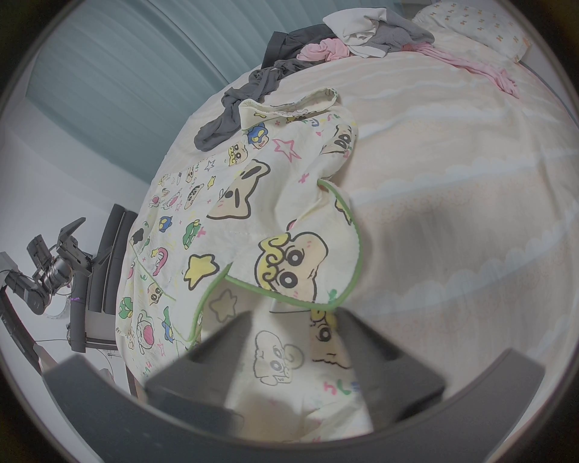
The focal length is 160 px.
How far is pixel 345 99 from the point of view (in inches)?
6.31

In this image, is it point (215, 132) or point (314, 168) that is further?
point (215, 132)

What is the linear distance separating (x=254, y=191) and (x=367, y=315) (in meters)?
0.106

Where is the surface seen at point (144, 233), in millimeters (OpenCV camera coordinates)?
(-330, 3, 278)

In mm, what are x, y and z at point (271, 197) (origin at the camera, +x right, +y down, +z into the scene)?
(-12, -25, 109)

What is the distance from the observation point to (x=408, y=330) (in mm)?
67

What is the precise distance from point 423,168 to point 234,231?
5.79 inches

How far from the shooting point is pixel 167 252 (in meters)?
0.217

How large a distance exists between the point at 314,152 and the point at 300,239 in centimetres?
8.5

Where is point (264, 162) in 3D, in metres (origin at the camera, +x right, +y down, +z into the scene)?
(-0.018, -0.052, 0.109)

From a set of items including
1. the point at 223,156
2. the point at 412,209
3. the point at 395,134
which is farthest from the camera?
the point at 223,156

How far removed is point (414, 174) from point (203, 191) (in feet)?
0.890

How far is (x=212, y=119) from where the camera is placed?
41.4 cm

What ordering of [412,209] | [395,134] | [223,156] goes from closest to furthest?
[412,209]
[395,134]
[223,156]

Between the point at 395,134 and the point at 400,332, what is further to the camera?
the point at 395,134

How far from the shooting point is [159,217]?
0.297 metres

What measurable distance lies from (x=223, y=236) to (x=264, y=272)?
3.5 cm

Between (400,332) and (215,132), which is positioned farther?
(215,132)

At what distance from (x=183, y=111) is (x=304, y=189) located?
168.0 cm

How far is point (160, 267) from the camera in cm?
21.1

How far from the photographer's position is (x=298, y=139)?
12.7 centimetres

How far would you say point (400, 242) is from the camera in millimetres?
87

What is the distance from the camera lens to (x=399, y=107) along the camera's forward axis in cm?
11.9
